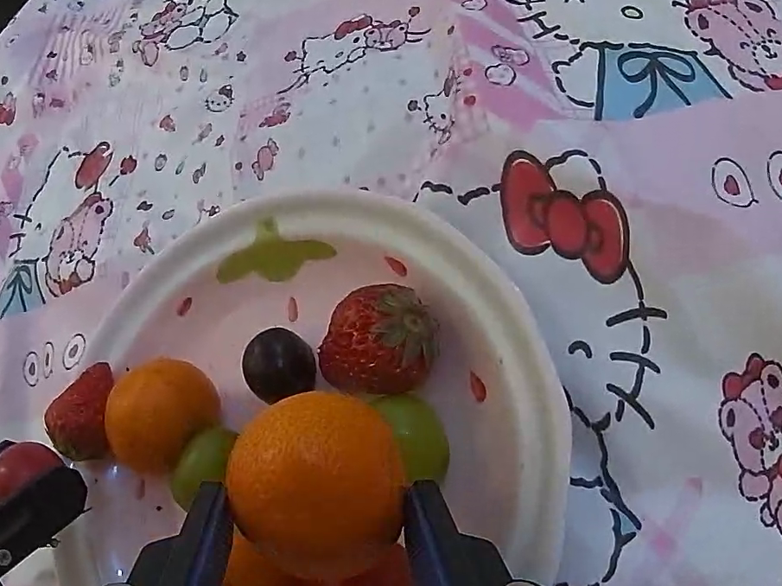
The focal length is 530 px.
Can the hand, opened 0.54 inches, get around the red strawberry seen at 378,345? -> No
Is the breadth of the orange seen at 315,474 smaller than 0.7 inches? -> No
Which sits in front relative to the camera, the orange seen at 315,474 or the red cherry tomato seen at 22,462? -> orange
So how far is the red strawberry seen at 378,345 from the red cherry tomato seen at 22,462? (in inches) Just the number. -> 4.8
